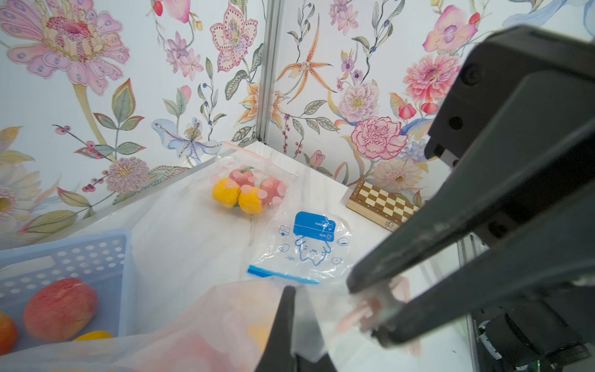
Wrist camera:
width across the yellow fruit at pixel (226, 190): 5.8 centimeters
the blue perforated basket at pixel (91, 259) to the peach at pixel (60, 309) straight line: 7.2 centimeters
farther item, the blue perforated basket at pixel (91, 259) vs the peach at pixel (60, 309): The blue perforated basket
